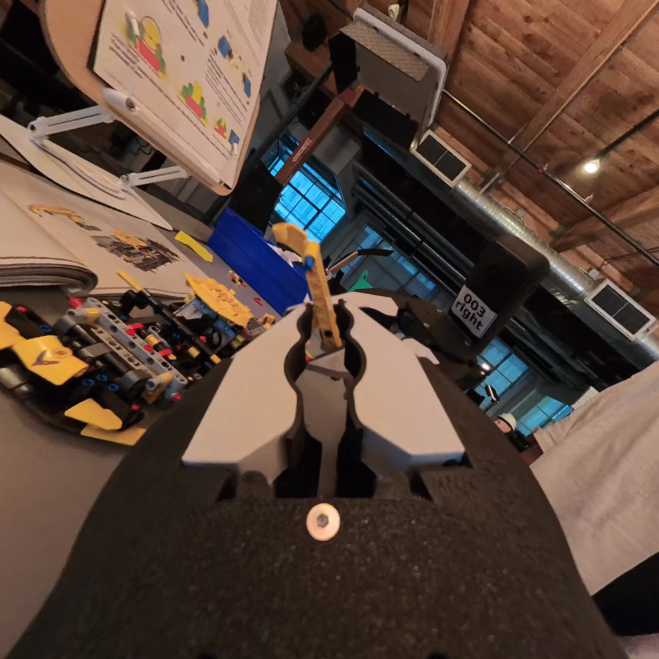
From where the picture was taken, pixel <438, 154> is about 11 feet away.
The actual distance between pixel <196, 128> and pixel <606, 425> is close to 2 feet.
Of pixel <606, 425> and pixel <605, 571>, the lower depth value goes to pixel <605, 571>.
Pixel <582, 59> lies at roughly 6 feet from the camera.
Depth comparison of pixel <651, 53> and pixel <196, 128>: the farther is pixel <651, 53>.
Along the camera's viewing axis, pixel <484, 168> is 13 feet out.
